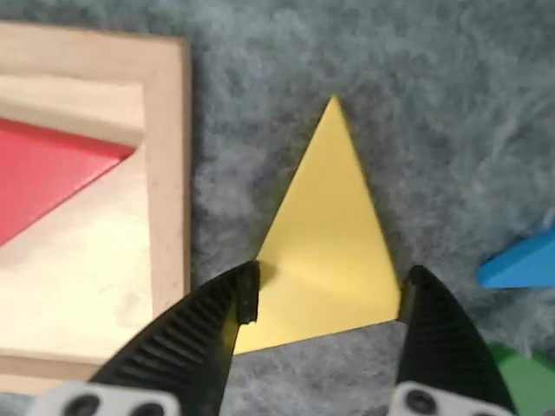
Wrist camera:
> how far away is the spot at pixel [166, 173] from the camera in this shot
Close to 10.1 centimetres.
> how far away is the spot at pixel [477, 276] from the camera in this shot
Close to 12.0 centimetres.
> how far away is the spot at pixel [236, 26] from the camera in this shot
Close to 9.1 centimetres.
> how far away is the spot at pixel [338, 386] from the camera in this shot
Close to 14.8 centimetres.
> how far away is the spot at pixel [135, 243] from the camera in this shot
Close to 11.9 centimetres.
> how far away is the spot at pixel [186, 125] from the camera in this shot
Close to 9.9 centimetres.
